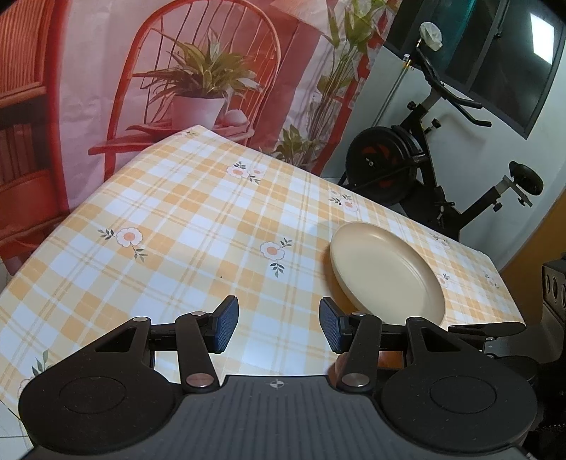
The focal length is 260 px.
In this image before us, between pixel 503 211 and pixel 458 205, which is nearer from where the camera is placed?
pixel 503 211

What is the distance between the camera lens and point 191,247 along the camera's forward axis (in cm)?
27.9

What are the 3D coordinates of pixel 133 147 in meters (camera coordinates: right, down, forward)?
(-0.310, -0.199, 0.487)

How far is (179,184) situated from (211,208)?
65mm

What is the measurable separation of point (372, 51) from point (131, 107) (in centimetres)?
88.3

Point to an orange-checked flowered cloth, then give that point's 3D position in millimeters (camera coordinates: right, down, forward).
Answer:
(198, 226), at (-94, -16, 307)

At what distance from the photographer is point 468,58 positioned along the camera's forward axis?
3.555ft

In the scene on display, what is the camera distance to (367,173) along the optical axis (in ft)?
4.781

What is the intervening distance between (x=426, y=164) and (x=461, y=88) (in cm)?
69.9

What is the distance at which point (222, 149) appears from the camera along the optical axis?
0.481m

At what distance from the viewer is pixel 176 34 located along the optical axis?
1.194 feet

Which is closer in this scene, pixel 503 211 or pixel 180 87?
pixel 180 87

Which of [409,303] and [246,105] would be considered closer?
[409,303]

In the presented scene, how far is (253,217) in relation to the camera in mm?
356

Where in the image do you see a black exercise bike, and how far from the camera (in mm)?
(425, 166), 1197 mm

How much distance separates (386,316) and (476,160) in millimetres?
1432

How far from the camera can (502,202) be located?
1.072m

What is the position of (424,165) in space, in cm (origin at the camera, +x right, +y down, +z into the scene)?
(77.6, -39.2, 120.1)

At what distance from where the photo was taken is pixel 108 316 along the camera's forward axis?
187 millimetres
